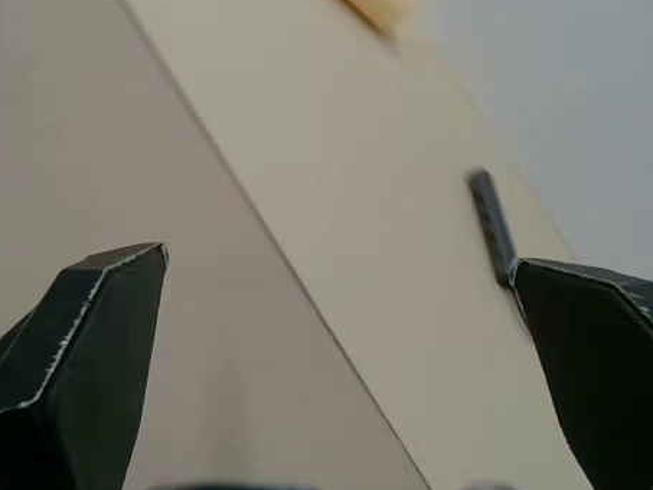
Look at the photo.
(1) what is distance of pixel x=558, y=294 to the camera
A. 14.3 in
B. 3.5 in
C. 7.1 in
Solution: B. 3.5 in
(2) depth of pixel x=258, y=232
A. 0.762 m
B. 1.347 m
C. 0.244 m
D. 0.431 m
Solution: C. 0.244 m
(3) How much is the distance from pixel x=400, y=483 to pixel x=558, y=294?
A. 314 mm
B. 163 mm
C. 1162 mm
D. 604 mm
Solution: B. 163 mm
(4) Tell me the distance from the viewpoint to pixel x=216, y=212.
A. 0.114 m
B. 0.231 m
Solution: B. 0.231 m
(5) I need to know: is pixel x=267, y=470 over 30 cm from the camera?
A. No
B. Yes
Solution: A. No
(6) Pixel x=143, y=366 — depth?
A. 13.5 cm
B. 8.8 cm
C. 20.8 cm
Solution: B. 8.8 cm
